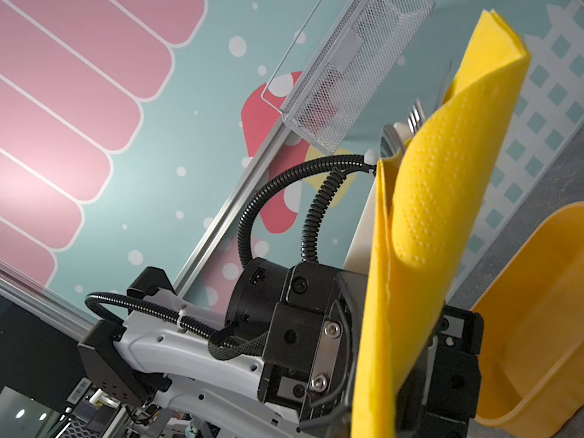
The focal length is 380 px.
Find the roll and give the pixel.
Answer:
(441, 174)

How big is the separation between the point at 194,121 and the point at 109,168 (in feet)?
0.571

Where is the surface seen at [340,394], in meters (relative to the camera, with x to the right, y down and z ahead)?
(0.022, 0.072, 0.160)

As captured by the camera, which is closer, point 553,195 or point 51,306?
point 553,195

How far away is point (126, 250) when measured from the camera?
0.775 m

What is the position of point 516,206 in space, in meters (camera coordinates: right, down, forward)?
(0.448, -0.024, 0.681)

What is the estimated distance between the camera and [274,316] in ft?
0.608

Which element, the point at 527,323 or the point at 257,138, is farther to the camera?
the point at 257,138

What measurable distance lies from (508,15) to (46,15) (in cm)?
78.6

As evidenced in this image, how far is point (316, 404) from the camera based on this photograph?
0.164 meters

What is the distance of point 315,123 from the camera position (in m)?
0.538

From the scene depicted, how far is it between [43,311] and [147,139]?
1.201ft

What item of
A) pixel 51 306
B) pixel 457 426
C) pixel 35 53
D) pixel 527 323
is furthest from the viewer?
pixel 51 306

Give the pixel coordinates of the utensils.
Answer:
[414, 113]

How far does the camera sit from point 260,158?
69.3cm

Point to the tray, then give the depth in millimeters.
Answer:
[575, 307], 377 millimeters

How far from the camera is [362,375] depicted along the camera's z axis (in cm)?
7.2

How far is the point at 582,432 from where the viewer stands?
0.300 metres

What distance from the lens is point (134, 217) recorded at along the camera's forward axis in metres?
0.762

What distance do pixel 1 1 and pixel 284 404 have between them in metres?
0.820
